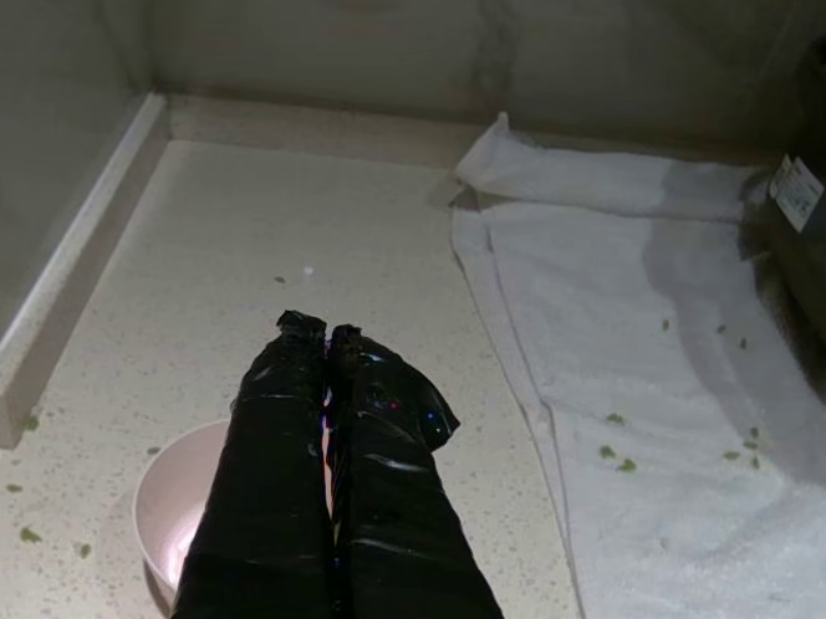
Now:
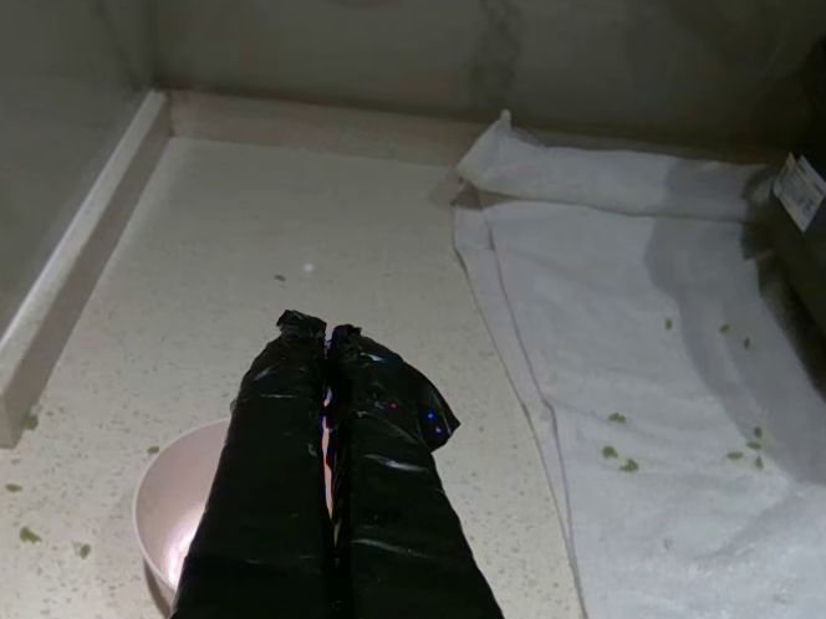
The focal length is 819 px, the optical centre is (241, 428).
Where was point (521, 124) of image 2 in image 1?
[519, 127]
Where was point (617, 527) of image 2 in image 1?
[614, 526]
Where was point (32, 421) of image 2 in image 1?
[33, 422]
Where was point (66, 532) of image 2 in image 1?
[66, 532]
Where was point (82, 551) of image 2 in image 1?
[82, 550]
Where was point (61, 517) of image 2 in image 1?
[61, 517]
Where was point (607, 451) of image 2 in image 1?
[605, 451]
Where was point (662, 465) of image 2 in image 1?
[659, 465]
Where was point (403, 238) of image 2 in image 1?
[402, 239]
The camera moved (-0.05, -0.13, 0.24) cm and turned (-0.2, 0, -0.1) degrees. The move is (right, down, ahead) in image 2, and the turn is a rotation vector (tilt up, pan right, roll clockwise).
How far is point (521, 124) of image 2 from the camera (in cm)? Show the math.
In image 1: (519, 127)
Lens distortion: small
With the camera's turn undone = (519, 127) rotated by (0.2, 0, 0.1) degrees = (520, 124)
Shift in x = 520 - 521 = -1 px, too small to triangulate
Depth by eye ≈ 70.7 cm
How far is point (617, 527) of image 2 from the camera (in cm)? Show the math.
In image 1: (614, 526)
Lens distortion: small
With the camera's turn undone = (614, 526) rotated by (0.2, 0, 0.1) degrees = (614, 524)
Shift in x = 614 - 617 = -3 px, too small to triangulate
Depth by eye ≈ 41.9 cm
